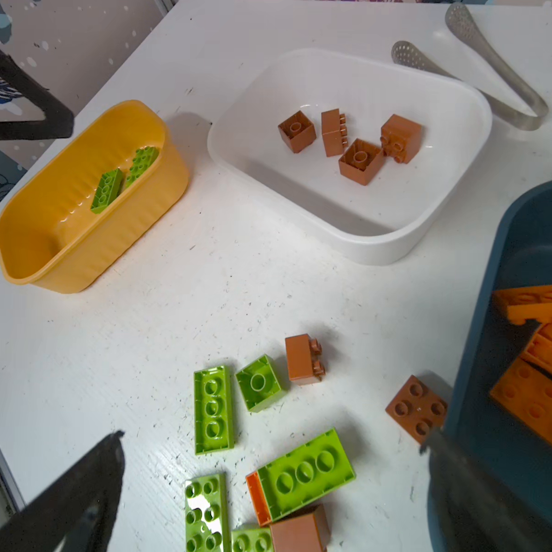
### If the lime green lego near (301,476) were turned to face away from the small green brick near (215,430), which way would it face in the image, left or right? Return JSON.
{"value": "right"}

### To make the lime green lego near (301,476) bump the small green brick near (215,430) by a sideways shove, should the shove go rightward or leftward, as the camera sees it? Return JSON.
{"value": "leftward"}

